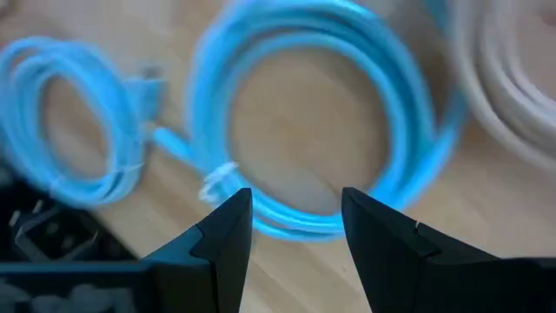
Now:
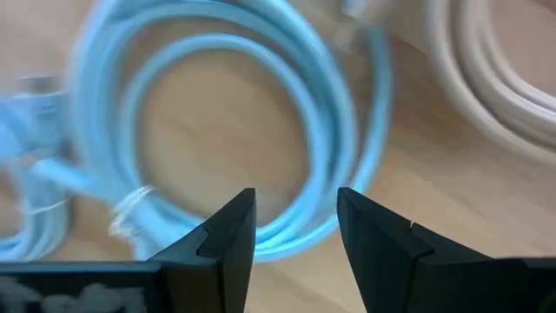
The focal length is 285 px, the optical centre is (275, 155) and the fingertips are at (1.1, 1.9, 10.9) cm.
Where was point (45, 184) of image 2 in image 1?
[135, 147]
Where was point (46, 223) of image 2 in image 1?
[123, 177]
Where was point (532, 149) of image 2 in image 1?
[534, 154]
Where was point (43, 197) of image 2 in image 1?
[126, 157]
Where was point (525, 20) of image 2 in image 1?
out of view
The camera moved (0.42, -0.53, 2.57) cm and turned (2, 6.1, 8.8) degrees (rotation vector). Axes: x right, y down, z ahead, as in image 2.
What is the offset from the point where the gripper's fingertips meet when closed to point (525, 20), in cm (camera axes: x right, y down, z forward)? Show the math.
Same point in image 1: out of view, so can't triangulate
Depth ≈ 10.2 cm
Right of the camera = (x − centre x) × depth / focal length = (525 − 275) × 10.2 / 285 = 8.9 cm
Down from the camera = (y − centre y) × depth / focal length = (20 − 155) × 10.2 / 285 = -4.8 cm
From the fingertips = (right, down, depth) − fingertips = (8.9, -4.8, 10.2) − (1.1, 1.9, 10.9) = (7.8, -6.7, -0.7) cm
Between the fingers? no
